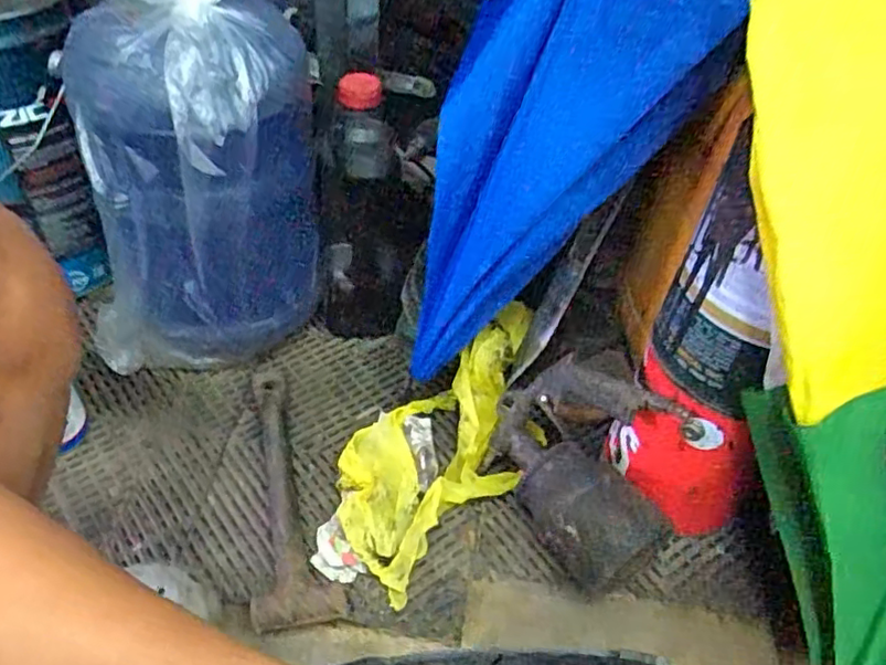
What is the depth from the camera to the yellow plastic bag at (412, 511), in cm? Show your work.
Edge pixels: (530, 312), (337, 521)
Actual span across the line of sight ≈ 33.2 cm
Span in the image = √((530 - 337)² + (521 - 312)²) = 284 px
Focal length ≈ 670 px
Distance = focal length × actual span / span in the image = 670 × 33.2 / 284 = 78.3 cm
